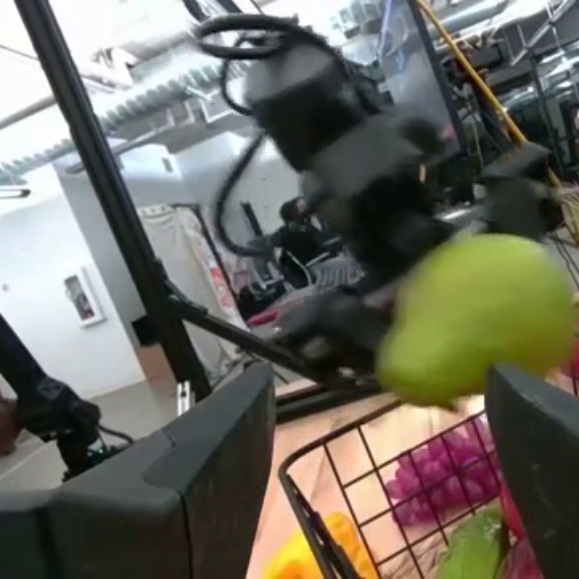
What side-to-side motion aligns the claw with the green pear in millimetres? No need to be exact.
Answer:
57mm to the right
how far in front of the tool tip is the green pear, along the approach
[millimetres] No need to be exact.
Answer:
Roughly 123mm
